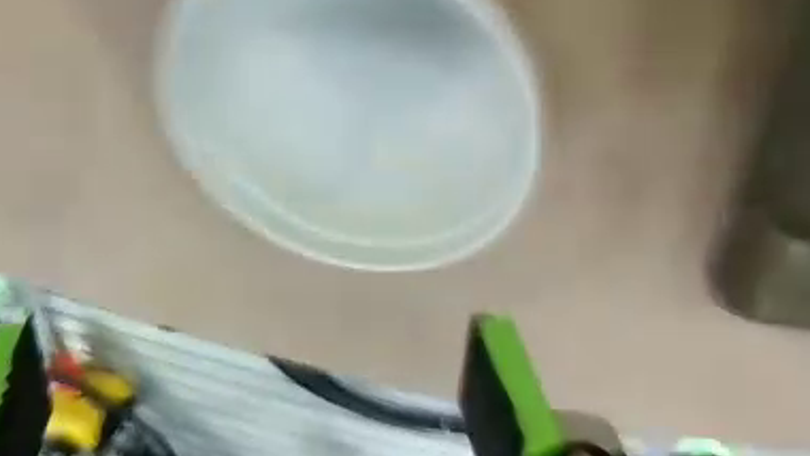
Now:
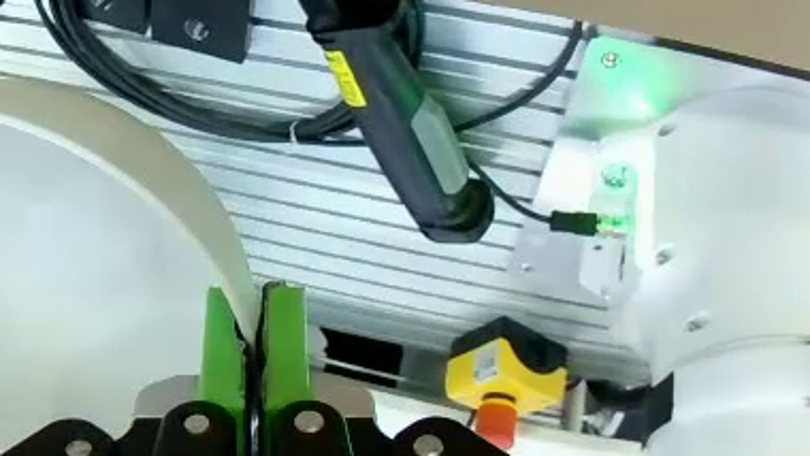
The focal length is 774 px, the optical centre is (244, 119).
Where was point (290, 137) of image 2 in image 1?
[445, 431]
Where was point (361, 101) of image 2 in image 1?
hidden
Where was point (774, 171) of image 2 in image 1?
out of view
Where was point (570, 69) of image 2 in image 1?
hidden
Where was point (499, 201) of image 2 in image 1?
out of view
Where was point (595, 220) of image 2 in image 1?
out of view
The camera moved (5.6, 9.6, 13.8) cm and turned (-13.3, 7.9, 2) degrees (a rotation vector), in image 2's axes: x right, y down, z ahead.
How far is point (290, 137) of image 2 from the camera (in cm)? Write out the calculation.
Match in image 1: (445, 431)
Lens distortion: too large to triangulate
Depth by eye ≈ 51.0 cm
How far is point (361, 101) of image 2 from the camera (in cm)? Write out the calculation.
Match in image 1: hidden, so can't triangulate
Depth by eye ≈ 41.1 cm
